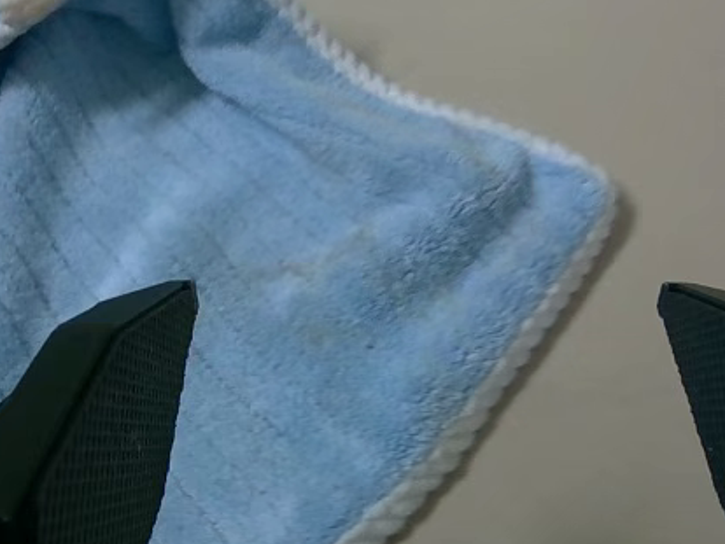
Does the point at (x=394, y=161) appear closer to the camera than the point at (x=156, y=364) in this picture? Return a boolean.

False

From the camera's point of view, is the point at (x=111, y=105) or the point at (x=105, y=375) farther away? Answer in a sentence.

The point at (x=111, y=105), it's more distant.

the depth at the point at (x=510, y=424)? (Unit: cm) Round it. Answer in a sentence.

It's about 17 cm away.

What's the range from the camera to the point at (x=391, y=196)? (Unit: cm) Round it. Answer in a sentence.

I'd estimate 20 cm.

